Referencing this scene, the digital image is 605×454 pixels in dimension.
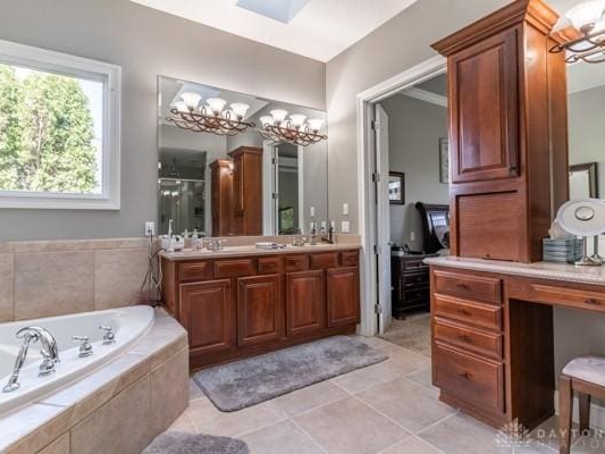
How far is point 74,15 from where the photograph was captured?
2479 mm

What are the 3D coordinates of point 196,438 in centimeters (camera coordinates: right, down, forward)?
(-56, 112, 169)

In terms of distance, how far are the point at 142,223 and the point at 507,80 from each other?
2780mm

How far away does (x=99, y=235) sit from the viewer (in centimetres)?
254

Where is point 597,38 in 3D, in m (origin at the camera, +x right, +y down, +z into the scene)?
(1.54, -0.99, 1.78)

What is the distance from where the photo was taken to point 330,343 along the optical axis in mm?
3097

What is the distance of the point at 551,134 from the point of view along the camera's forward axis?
6.67ft

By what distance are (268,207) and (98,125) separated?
1.70m

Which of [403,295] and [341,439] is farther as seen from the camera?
[403,295]

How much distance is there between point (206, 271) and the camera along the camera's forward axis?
8.20 feet

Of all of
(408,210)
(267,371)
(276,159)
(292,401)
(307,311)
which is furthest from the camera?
(408,210)

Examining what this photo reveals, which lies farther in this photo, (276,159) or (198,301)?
(276,159)

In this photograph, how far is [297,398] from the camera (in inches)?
84.1

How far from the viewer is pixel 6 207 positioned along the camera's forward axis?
221 centimetres

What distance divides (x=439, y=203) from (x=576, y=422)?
3285 mm

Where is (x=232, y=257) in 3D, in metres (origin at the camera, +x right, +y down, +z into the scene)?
(-0.57, 0.24, 2.62)

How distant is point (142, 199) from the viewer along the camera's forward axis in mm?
2727

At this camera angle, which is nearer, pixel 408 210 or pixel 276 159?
pixel 276 159

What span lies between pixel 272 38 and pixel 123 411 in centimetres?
341

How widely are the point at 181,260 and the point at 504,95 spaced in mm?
2346

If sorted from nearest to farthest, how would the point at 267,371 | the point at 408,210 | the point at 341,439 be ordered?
the point at 341,439, the point at 267,371, the point at 408,210

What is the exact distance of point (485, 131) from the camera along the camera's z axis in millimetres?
2035

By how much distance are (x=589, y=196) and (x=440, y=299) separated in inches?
40.2
